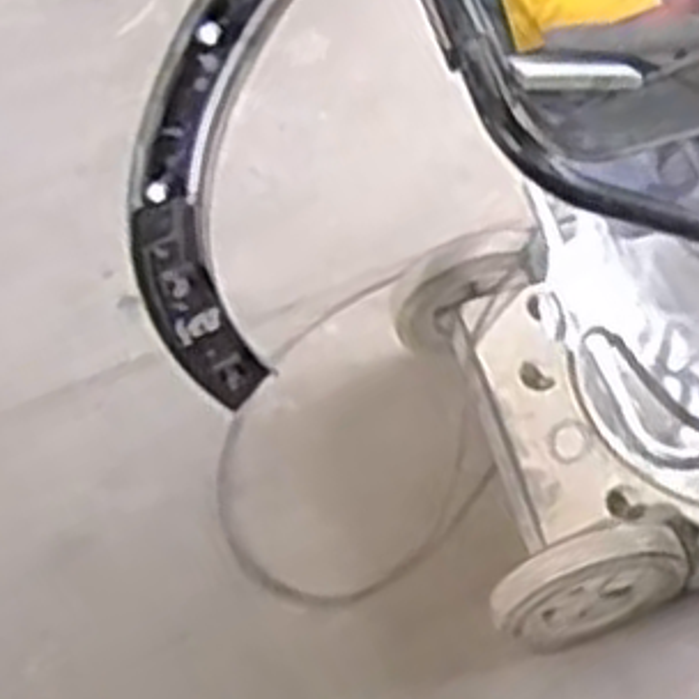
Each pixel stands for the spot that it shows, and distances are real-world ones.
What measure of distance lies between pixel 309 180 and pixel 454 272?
32.9 cm

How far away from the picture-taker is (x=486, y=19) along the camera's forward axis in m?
0.94

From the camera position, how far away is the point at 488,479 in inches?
61.32

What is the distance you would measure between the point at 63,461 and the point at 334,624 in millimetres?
342

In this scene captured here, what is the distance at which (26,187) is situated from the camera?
1.79m

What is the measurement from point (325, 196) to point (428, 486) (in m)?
0.41

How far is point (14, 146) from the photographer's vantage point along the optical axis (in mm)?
1819

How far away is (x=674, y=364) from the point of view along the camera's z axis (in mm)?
1290

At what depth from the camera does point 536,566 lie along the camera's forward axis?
4.527 feet

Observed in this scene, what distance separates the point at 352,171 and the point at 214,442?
38.2 cm

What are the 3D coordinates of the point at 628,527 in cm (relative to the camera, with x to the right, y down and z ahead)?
(25.8, 16.5, 138.4)

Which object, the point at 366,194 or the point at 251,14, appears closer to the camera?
the point at 251,14

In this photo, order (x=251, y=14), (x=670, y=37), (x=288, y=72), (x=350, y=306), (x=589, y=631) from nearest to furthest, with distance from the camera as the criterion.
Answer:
1. (x=670, y=37)
2. (x=251, y=14)
3. (x=589, y=631)
4. (x=350, y=306)
5. (x=288, y=72)

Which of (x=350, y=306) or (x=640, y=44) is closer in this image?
(x=640, y=44)

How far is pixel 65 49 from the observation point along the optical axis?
6.192 feet

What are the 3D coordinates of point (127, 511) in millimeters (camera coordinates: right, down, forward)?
(-227, 165, 1613)

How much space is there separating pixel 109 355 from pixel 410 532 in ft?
1.29

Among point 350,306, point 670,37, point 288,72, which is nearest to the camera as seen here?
point 670,37

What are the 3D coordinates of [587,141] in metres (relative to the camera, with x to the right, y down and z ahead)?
(0.152, -0.133, 0.945)

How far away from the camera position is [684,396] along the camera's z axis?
4.293ft

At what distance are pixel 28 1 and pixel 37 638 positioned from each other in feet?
2.64

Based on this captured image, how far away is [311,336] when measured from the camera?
1.69 meters
